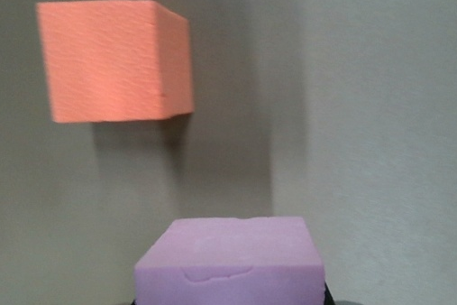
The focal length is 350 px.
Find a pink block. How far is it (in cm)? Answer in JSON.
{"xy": [230, 290], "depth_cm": 10.6}
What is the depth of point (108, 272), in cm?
26.7
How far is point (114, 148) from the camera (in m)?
0.246
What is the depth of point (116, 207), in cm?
25.5
